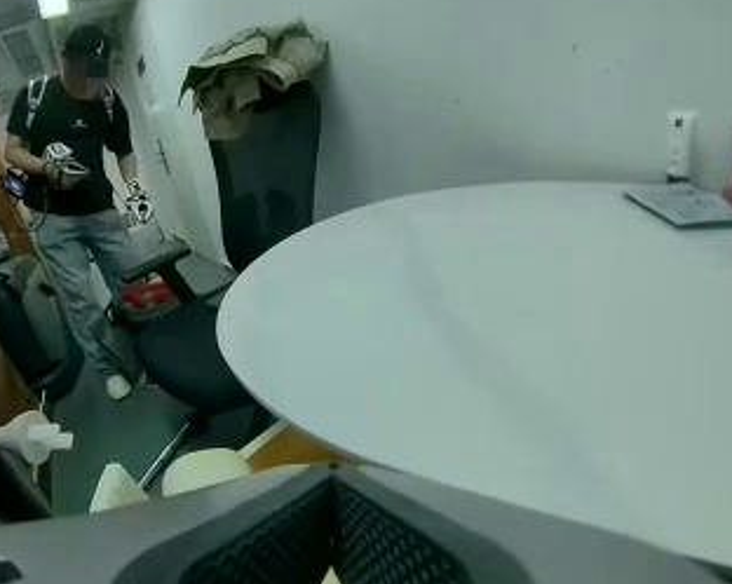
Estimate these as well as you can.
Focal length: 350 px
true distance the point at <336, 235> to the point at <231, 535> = 43 cm
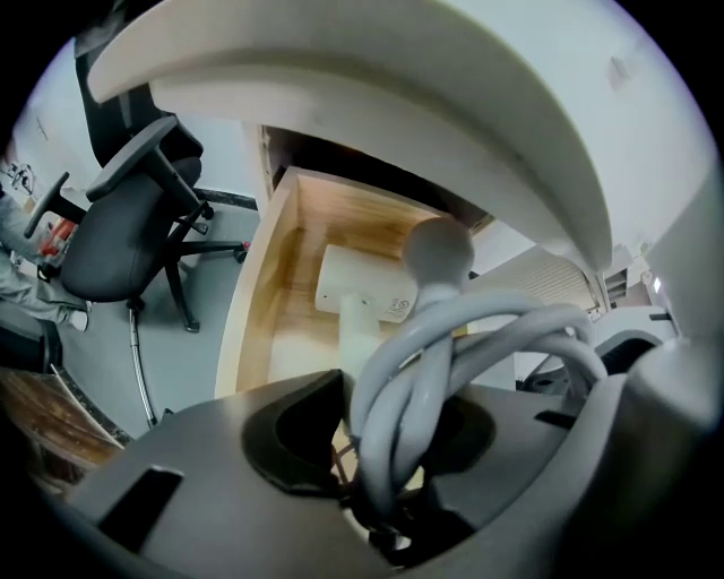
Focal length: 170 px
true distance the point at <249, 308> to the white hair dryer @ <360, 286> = 8 cm
